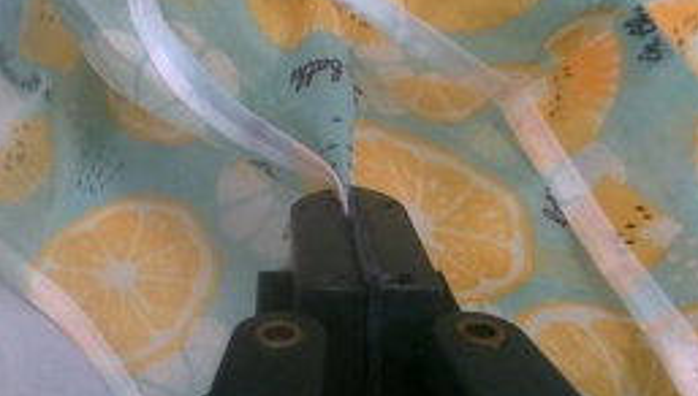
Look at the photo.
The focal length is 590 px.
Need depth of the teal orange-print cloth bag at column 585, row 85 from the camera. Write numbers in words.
Eighteen centimetres
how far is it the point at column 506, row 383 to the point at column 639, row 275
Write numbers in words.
Ten centimetres
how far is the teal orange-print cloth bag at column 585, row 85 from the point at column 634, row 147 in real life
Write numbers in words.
Two centimetres
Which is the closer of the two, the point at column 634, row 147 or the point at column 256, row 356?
The point at column 256, row 356
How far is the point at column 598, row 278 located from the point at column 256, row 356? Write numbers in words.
Eleven centimetres
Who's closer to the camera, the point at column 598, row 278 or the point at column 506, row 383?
The point at column 506, row 383
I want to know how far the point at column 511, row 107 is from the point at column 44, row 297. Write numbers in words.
Fourteen centimetres
